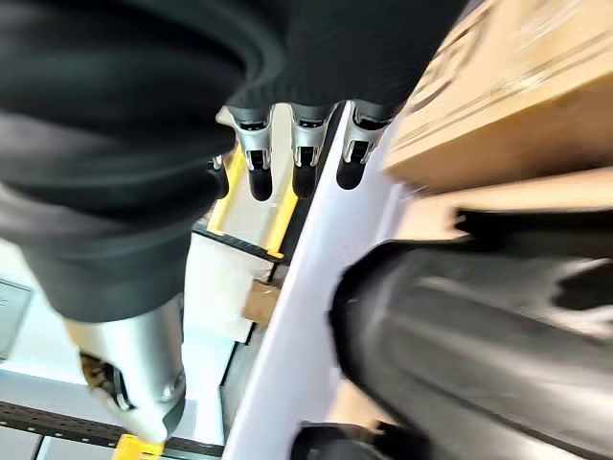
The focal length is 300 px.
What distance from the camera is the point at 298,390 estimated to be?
28.9 centimetres

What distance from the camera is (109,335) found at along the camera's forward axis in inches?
2.65

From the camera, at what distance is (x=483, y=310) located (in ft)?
0.557

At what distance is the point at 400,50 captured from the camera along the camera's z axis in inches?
2.57

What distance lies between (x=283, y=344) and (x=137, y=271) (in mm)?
248

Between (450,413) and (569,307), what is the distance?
7.9cm

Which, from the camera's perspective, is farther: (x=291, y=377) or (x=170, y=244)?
(x=291, y=377)

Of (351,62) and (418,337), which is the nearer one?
(351,62)

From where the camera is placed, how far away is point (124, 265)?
0.190 ft

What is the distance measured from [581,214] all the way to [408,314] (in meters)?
0.107

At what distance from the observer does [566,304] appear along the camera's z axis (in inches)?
5.58

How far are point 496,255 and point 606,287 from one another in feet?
0.167

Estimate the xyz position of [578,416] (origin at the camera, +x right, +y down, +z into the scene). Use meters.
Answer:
(0.119, 0.071, 0.124)

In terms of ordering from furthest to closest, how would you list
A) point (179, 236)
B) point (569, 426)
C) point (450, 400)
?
point (450, 400), point (569, 426), point (179, 236)

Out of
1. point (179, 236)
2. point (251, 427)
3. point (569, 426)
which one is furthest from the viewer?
point (251, 427)

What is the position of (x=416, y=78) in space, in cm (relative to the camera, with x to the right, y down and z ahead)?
(3.1, -4.2, 7.7)

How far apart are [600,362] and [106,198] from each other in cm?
18.5

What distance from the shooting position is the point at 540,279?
0.507 feet

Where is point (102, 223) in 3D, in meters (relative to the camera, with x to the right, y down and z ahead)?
(-0.032, -0.004, 0.051)

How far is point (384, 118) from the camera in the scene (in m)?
0.106

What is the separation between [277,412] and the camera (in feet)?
0.938

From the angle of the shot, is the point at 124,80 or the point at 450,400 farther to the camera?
the point at 450,400

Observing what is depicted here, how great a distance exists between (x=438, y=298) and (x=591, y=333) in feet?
0.244
